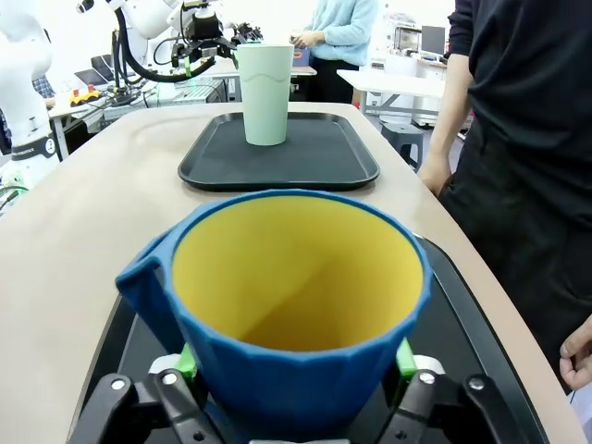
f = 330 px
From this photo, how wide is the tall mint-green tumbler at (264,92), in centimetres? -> 7.3 centimetres
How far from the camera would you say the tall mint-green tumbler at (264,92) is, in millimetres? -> 472 millimetres
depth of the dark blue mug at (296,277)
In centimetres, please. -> 13.8 centimetres
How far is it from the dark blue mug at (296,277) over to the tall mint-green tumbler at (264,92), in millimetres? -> 406 millimetres
